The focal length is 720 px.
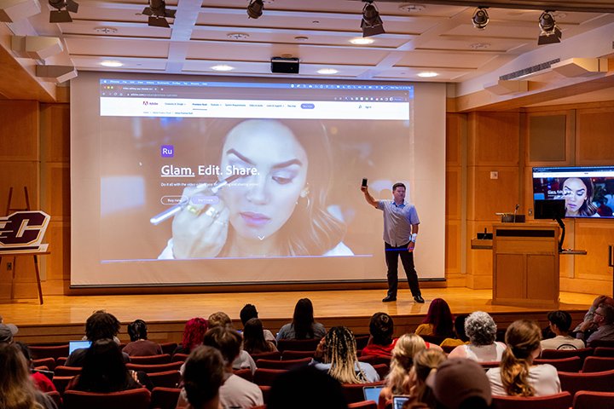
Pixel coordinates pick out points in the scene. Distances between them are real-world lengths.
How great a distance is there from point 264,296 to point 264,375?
5.78 m

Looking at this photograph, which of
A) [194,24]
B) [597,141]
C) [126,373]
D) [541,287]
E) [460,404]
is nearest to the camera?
[460,404]

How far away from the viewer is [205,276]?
10.4m

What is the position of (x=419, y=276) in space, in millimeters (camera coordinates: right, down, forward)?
(1722, 1106, 11023)

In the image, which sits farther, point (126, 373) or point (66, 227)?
point (66, 227)

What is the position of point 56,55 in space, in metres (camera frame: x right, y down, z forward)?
(-3.06, -1.82, 8.78)

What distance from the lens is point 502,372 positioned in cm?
338

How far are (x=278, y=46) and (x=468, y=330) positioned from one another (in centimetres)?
496

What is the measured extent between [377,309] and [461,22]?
3.51 m

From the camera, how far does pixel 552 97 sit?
371 inches

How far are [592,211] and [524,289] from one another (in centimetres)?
232

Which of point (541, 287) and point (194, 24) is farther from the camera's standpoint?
point (541, 287)

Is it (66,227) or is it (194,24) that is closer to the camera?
(194,24)

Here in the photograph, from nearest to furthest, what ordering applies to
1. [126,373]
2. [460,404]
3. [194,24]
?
1. [460,404]
2. [126,373]
3. [194,24]

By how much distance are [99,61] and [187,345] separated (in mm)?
5414

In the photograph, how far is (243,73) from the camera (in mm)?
10297

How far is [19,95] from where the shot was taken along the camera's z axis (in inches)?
376

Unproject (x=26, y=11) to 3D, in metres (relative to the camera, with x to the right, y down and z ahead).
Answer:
(-2.36, -1.63, 6.05)

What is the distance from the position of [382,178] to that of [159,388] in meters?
7.51

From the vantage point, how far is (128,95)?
10.2m

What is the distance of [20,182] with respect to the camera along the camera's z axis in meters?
9.87

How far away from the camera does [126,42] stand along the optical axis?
8.22 m

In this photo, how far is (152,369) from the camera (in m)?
4.59
